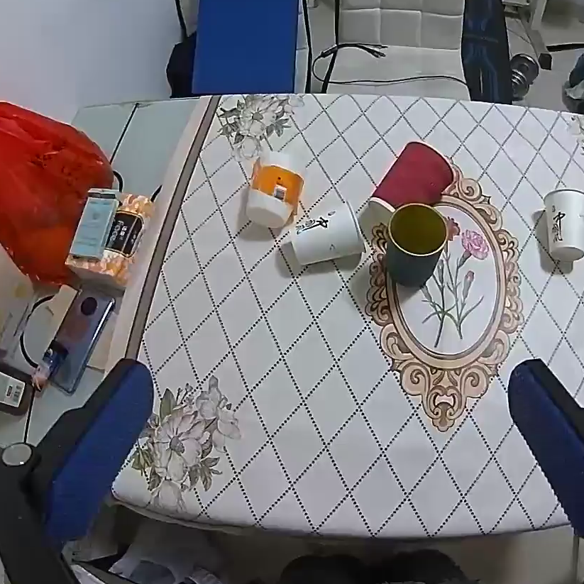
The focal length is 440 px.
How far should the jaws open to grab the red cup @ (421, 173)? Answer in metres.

0.08m

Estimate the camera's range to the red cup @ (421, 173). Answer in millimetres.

583mm

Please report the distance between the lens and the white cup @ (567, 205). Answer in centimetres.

56cm

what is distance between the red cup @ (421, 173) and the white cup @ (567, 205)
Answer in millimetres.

219mm

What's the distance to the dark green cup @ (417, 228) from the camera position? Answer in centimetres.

53cm

